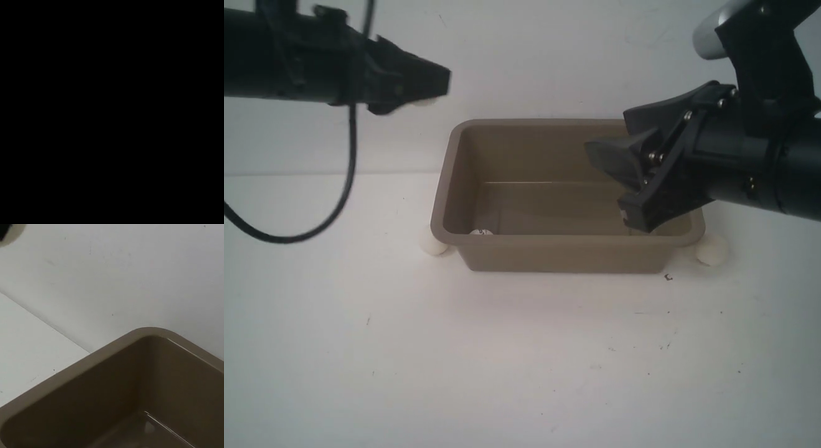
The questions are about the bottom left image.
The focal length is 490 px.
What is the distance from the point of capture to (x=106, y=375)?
0.47 metres

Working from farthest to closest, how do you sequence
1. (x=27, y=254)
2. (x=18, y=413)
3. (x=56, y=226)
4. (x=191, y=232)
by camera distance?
(x=27, y=254)
(x=56, y=226)
(x=191, y=232)
(x=18, y=413)

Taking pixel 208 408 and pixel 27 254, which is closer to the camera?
pixel 208 408

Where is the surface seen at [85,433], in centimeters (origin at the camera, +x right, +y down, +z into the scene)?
(-2.6, 9.6, 47.6)

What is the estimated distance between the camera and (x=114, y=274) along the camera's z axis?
52.0 cm

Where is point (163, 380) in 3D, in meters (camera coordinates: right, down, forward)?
(0.052, 0.046, 0.501)

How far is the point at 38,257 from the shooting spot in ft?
1.93

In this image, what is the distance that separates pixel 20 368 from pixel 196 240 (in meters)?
0.24

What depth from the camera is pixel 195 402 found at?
1.587 feet

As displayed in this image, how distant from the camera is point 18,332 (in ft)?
1.99

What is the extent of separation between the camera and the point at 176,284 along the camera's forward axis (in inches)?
18.65

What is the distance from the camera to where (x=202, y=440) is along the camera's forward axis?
19.42 inches

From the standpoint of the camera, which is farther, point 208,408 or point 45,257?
point 45,257

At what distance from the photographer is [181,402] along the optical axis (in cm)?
49.5

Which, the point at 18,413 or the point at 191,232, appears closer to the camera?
the point at 18,413

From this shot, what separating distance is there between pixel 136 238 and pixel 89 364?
0.13 meters

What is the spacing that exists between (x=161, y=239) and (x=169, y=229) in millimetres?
14

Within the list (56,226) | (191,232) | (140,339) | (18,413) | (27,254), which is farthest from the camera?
(27,254)

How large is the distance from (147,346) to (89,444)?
0.376ft

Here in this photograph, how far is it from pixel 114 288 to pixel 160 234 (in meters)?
0.09

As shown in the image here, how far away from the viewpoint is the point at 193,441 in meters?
0.50

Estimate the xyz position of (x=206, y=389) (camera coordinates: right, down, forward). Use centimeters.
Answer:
(8.9, 5.1, 47.1)

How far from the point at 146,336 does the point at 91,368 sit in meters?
0.07
